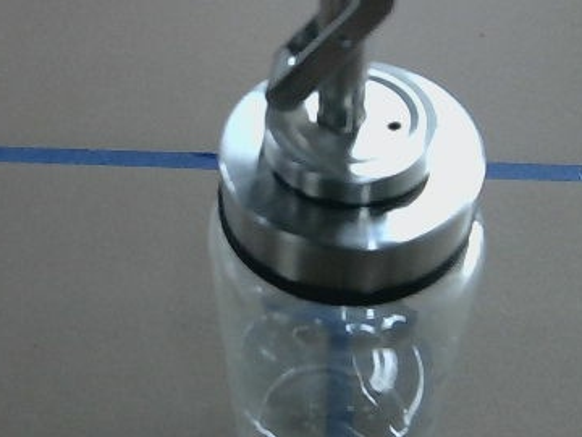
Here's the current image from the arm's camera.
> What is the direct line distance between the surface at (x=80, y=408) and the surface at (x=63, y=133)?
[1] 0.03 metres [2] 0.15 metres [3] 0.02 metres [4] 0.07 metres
2
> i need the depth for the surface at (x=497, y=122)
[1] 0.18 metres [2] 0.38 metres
2
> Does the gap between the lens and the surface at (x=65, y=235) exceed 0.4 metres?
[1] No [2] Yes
1
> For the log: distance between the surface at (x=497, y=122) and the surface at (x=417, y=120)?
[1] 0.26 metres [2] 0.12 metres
1
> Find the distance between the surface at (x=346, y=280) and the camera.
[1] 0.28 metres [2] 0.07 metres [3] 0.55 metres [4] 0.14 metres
4
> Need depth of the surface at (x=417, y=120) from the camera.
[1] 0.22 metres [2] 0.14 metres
2
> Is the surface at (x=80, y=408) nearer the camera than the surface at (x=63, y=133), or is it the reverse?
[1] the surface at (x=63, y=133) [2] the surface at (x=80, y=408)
2
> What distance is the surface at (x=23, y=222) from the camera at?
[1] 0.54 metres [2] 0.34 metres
2
